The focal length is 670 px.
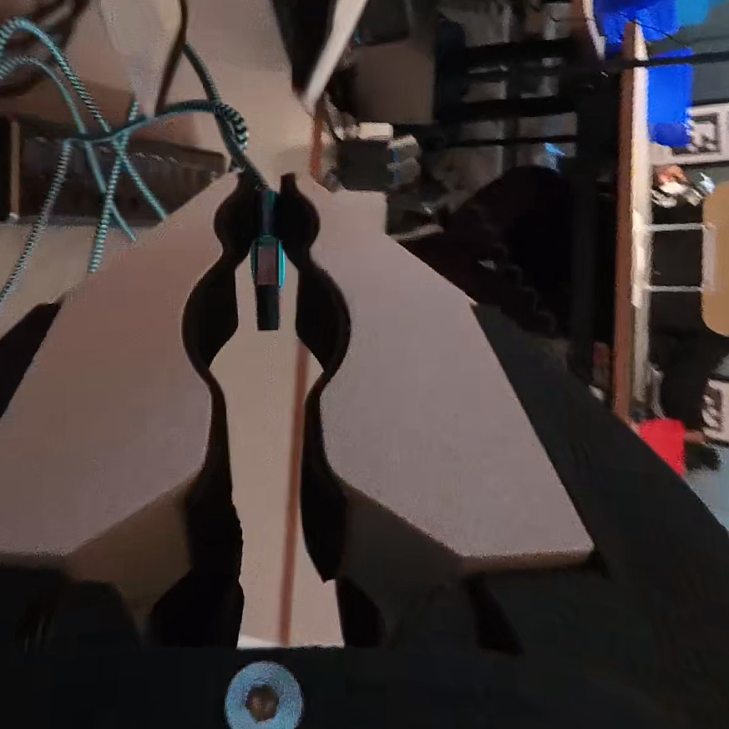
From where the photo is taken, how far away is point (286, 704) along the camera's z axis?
0.189 ft

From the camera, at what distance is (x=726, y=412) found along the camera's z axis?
8.465 feet

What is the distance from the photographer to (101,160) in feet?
1.06

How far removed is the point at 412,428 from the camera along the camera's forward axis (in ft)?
0.27

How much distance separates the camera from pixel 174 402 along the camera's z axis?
0.264 feet

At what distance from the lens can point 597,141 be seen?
5.566ft

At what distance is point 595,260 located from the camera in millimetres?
1715

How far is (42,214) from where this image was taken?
29.3 centimetres

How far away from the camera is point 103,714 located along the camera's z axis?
53 mm
